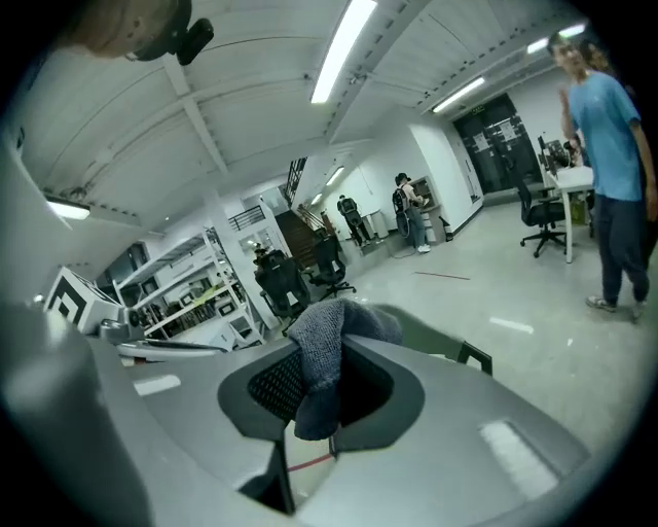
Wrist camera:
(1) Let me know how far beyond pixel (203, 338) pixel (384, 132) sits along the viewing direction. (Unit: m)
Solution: 1.32 m.
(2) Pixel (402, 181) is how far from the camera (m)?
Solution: 2.59 m.
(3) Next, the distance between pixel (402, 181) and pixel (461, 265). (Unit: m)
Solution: 1.83 m.
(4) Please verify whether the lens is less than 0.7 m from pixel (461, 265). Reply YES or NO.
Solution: NO.
